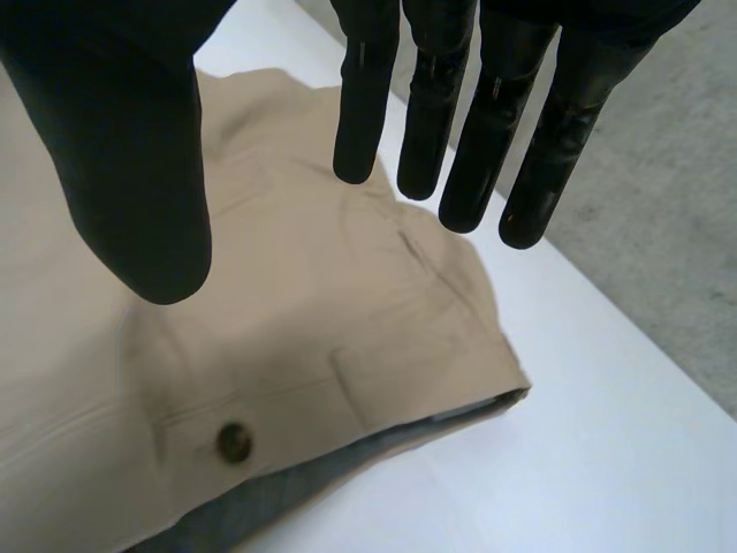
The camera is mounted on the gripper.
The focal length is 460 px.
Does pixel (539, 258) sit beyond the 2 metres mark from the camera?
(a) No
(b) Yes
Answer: a
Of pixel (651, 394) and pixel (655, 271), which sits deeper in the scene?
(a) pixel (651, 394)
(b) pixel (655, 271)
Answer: b
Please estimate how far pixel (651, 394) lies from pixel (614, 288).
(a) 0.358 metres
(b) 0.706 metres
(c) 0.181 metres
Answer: c
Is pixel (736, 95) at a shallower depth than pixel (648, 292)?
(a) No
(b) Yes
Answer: b
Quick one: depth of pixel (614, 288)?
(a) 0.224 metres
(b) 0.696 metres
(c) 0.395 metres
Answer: b
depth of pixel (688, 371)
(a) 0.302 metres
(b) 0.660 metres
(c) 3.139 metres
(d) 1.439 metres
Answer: b
